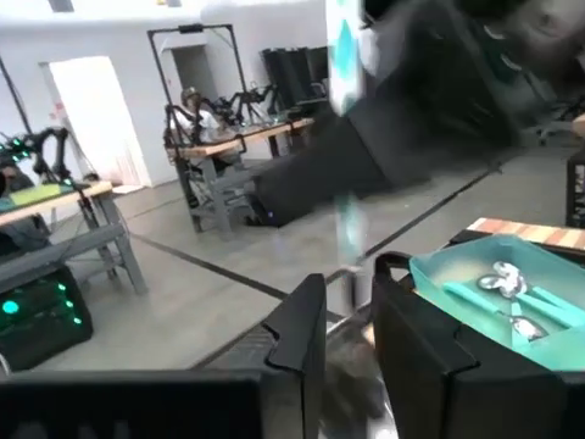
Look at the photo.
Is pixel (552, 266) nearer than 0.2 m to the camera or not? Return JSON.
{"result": false}
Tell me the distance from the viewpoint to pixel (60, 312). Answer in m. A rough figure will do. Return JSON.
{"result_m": 2.44}
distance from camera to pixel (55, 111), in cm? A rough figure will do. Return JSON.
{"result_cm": 503}
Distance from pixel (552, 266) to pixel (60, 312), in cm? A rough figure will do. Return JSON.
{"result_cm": 264}
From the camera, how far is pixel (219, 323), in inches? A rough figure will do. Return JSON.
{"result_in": 93}
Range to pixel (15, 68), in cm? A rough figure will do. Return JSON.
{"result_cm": 463}
